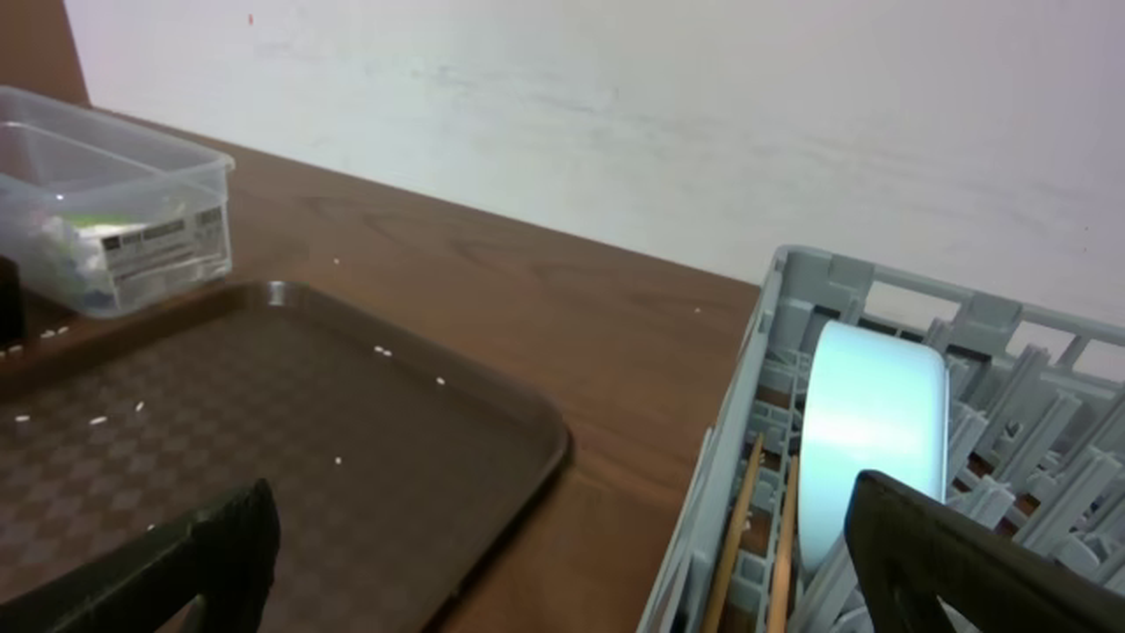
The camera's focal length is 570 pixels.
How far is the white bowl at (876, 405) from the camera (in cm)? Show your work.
Real size: about 5.4 cm
Opposite edges: (802, 445), (944, 453)
Apparent size = sqrt((944 - 802)^2 + (453 - 445)^2) = 142 px
Distance = focal length * real size / apparent size = 570 * 5.4 / 142 = 21.7 cm
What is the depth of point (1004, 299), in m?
0.392
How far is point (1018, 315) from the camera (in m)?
0.388
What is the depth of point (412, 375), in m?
0.394
